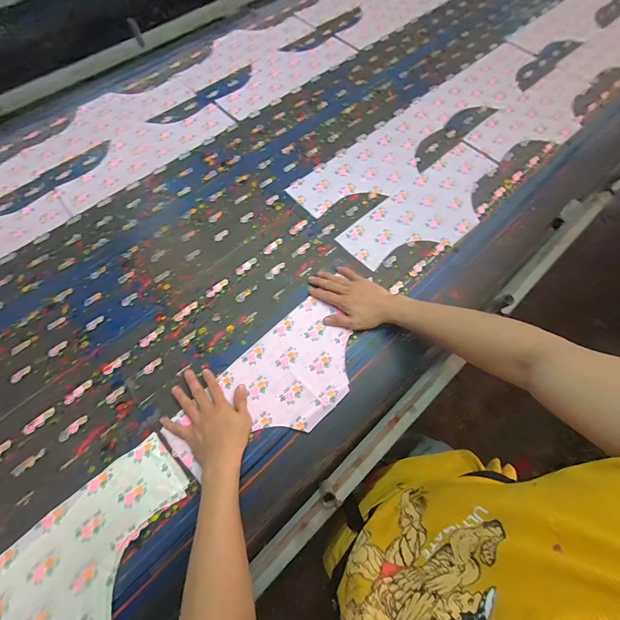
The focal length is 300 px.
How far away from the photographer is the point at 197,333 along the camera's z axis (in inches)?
22.60

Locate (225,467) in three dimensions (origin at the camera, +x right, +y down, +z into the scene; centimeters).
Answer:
(-12.4, 22.9, 43.1)

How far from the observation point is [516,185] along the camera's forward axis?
0.700 m

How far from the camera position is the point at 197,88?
0.877m

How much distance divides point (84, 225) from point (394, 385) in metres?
0.770

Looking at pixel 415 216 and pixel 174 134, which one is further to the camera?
pixel 174 134

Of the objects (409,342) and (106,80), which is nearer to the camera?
(409,342)

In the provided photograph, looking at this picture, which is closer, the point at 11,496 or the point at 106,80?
the point at 11,496

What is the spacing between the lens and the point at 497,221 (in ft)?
2.245

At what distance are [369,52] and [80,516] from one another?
132.1 centimetres

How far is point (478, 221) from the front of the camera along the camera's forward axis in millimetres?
672

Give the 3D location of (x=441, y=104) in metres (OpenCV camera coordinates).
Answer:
(0.360, -0.563, 0.810)

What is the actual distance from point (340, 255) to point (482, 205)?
0.369 m

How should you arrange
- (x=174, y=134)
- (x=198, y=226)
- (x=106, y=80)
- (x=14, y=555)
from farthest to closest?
1. (x=106, y=80)
2. (x=174, y=134)
3. (x=198, y=226)
4. (x=14, y=555)

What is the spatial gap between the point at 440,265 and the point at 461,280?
0.053m

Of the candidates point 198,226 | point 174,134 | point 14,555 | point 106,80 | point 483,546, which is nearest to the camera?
point 483,546

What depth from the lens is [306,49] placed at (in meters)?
0.904

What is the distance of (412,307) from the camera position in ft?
1.664

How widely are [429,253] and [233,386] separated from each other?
485 mm

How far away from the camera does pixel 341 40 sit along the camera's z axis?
0.936 metres

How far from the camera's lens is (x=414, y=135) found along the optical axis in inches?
30.30

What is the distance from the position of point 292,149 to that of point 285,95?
0.710 feet

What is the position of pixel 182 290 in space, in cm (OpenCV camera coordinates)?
(-26.4, -4.0, 61.1)
